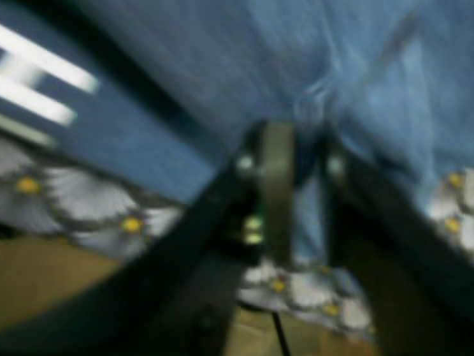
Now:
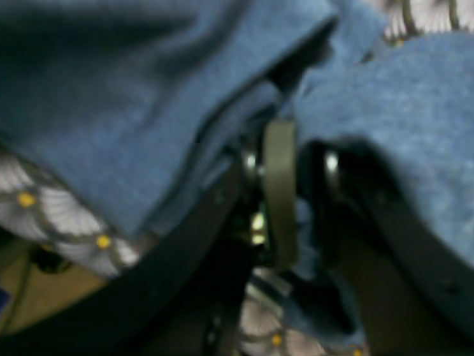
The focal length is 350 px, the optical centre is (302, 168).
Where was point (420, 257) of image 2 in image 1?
on the gripper
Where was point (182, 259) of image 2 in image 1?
on the gripper
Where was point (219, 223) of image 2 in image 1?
on the gripper
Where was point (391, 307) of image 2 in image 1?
on the gripper
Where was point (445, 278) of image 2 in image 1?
on the gripper
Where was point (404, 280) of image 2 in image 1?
on the gripper
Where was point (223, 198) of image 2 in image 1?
on the gripper
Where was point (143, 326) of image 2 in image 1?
on the gripper
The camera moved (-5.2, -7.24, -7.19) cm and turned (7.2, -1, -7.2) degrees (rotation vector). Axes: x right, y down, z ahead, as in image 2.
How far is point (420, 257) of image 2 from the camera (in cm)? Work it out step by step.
Match in image 1: it moves with the camera, so can't triangulate
Depth by eye: about 6.4 cm
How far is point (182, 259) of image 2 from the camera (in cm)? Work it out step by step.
Match in image 1: it moves with the camera, so can't triangulate
Depth by eye: about 6.4 cm
